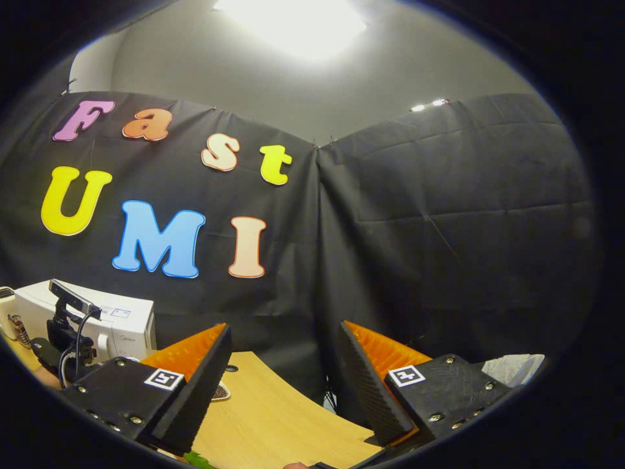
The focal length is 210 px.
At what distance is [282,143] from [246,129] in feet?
0.767

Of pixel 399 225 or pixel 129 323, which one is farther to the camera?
pixel 399 225

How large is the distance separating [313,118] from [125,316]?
166.2 cm

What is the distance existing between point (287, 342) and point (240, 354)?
0.263 metres

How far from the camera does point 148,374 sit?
0.162 feet

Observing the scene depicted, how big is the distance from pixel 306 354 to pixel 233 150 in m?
1.184

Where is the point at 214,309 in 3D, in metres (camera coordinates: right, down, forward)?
(-0.386, 0.347, 0.726)

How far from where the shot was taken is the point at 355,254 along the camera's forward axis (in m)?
0.934

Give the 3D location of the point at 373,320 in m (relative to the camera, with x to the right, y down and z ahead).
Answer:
(0.268, 0.406, 0.792)

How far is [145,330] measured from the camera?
30.5cm

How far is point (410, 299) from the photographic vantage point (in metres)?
0.680

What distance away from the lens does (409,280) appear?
69.7 cm

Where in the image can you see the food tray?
(219, 391)

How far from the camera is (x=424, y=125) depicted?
71.3 centimetres

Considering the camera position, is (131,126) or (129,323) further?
(131,126)

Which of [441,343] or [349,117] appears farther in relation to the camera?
[349,117]

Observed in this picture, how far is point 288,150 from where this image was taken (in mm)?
1117

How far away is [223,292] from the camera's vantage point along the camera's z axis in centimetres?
76.9
